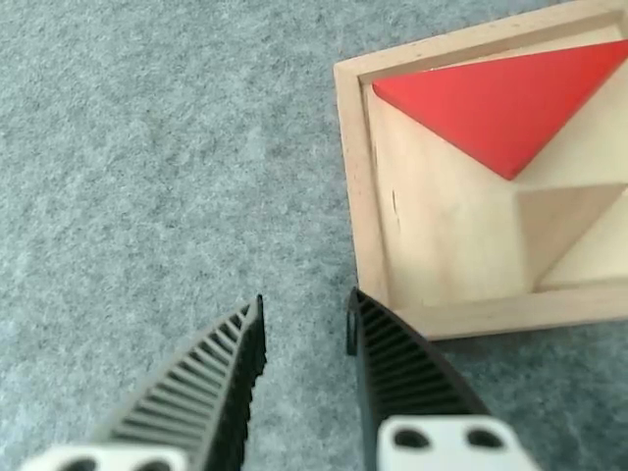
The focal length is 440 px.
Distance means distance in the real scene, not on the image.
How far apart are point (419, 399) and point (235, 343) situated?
0.145ft

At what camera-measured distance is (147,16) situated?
0.244 metres

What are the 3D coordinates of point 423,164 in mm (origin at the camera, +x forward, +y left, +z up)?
(165, -41, 27)

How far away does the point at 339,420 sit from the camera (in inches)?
5.82

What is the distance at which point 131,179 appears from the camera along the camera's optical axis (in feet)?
0.685

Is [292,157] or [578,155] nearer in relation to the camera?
[578,155]

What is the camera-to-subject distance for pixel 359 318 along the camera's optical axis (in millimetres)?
116

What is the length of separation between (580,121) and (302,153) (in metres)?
0.102

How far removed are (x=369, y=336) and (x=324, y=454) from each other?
0.061m

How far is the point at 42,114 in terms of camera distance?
0.800 ft

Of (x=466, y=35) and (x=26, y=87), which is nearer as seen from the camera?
(x=466, y=35)

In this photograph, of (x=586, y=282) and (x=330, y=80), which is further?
(x=330, y=80)

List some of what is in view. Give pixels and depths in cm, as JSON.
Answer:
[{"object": "red triangle", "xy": [500, 98], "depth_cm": 16.1}, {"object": "grey table", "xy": [148, 147], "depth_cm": 21.2}, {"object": "wooden tray", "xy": [355, 196], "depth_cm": 16.6}]

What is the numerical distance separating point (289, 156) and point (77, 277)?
11.0 cm

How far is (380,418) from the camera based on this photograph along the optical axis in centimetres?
8.2

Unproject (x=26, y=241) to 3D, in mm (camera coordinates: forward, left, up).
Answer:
(217, 140, -2)

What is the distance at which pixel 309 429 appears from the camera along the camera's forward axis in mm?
150

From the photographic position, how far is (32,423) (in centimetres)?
18.3
